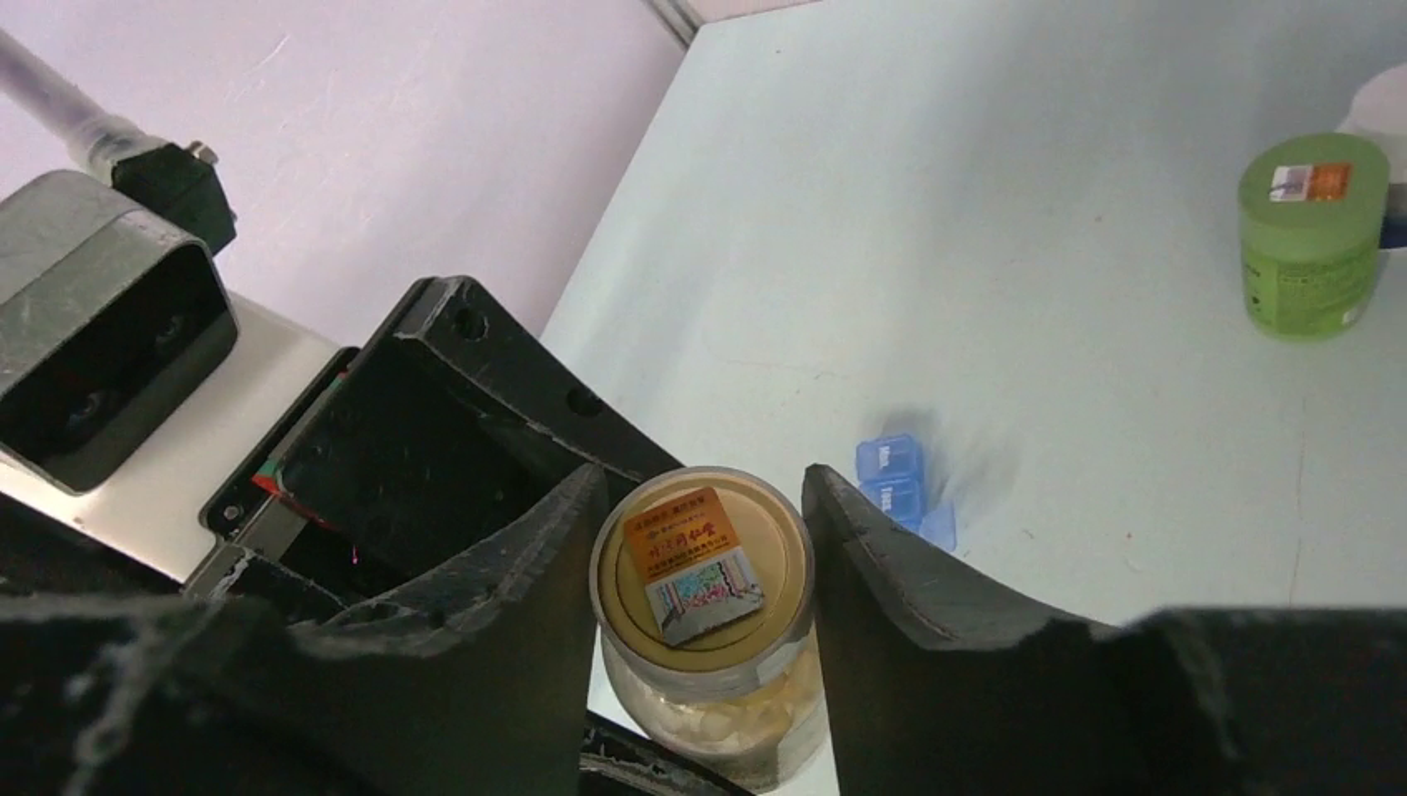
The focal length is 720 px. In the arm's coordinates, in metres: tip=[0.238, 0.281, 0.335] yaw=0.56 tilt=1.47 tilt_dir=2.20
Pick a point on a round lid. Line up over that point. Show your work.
Round lid: pixel (735, 645)
Where the gripper would land: (1079, 697)
Gap right in the picture ≈ 0.015 m, after correcting for the viewing angle (in raw pixels, the point is left of the landing spot)
Gap up in the picture ≈ -0.039 m, after correcting for the viewing angle (in raw pixels, the point is above the landing spot)
Picture right, in the arm's axes = (cos(yaw), sin(yaw)) = (cos(0.56), sin(0.56)) = (0.847, 0.531)
Picture up, in the arm's axes = (-sin(yaw), cos(yaw)) = (-0.531, 0.847)
Move = gap right × picture right + gap up × picture up = 0.015 × (0.847, 0.531) + (-0.039) × (-0.531, 0.847) = (0.033, -0.025) m
Target = tip + move = (0.238, 0.281) + (0.033, -0.025) = (0.271, 0.256) m
Distance to move = √(0.033² + (-0.025)²) = 0.041 m
Lined up already (within 0.02 m)? 0.041 ≥ 0.02, so no
